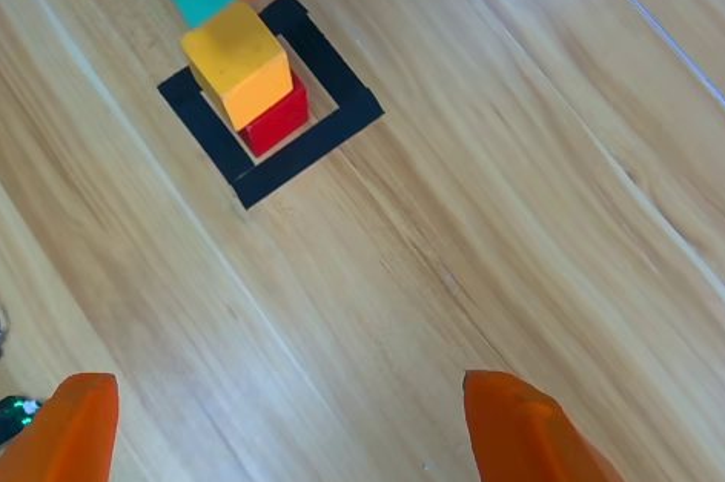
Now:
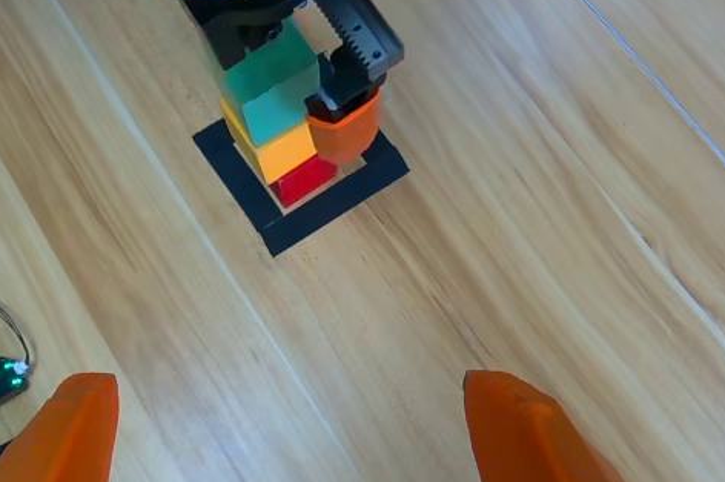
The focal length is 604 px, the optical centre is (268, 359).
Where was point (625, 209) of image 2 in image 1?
[608, 143]
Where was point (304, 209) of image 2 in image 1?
[276, 158]
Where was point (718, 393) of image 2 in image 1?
[704, 329]
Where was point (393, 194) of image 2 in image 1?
[368, 138]
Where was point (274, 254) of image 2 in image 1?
[247, 206]
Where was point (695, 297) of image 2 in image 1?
[680, 231]
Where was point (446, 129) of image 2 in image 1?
[420, 67]
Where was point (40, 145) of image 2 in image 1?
out of view
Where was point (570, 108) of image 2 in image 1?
[549, 38]
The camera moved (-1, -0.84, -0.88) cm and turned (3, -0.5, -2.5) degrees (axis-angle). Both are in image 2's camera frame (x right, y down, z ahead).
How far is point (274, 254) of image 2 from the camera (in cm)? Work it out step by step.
Match in image 1: (247, 206)
Lens distortion: small
With the camera's turn undone = (247, 206) rotated by (-3, 0.5, 2.5) degrees = (258, 239)
Parallax in x = 258 − 274 = -16 px
Pixels from centre = 258 − 268 = -10 px
Depth = (focal length × move right − pixels from centre × move ahead) / parallax = (604 × (-1) − (-10) × (-0.88)) / (-16) = (-604 − 8.8) / (-16) = -612.8 / (-16) = 38.3 cm
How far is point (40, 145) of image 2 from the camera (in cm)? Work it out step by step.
Match in image 1: out of view, so can't triangulate
Depth by eye ≈ 41.2 cm
